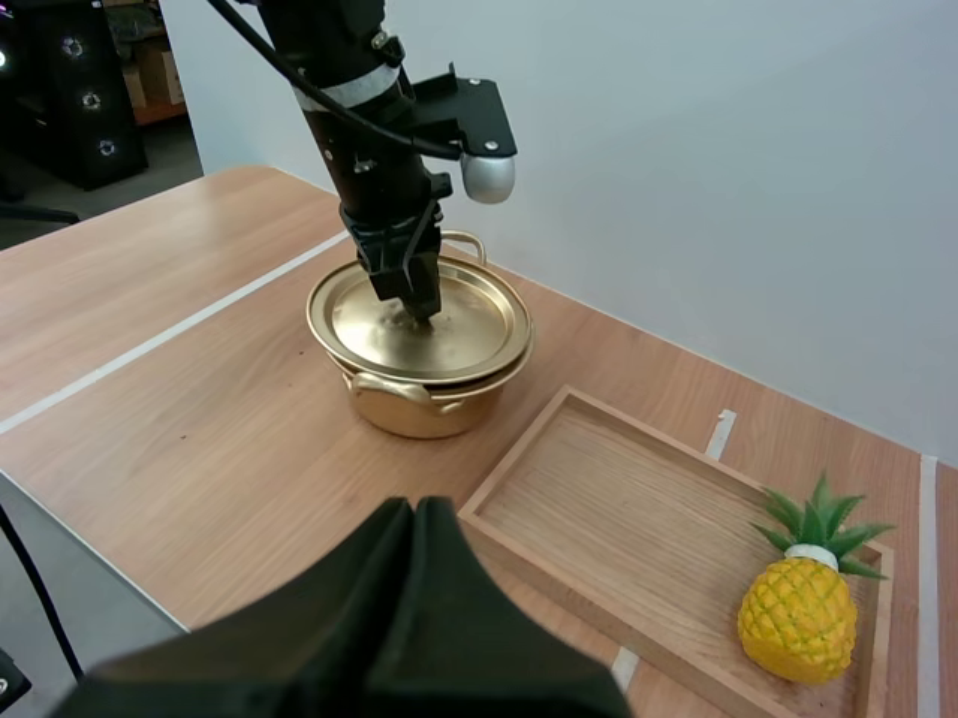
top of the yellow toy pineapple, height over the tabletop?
6.8 cm
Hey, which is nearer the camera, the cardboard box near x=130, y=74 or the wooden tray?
The wooden tray
